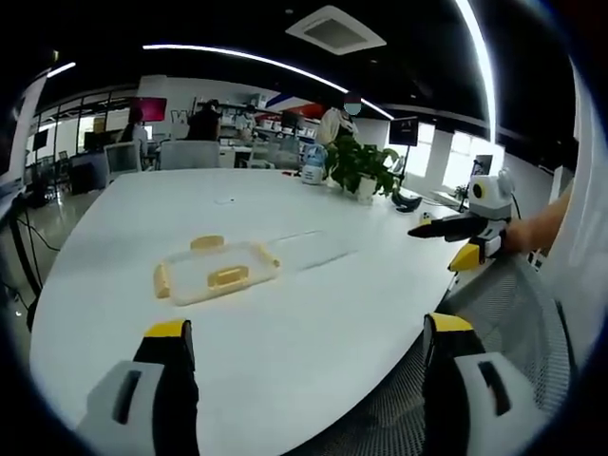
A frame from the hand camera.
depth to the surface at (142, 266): 24 cm.
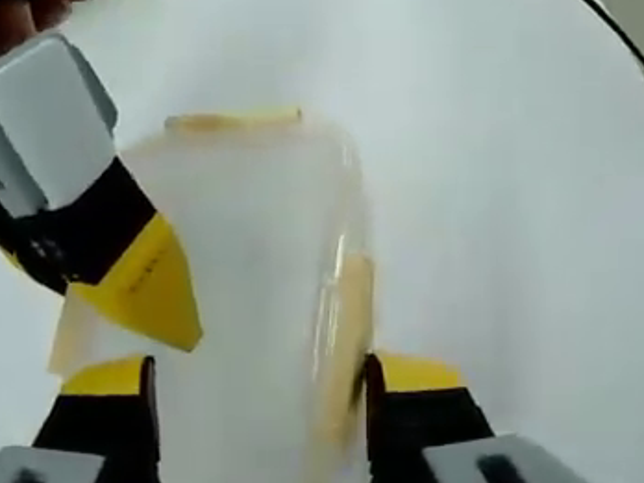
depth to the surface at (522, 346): 17 cm.
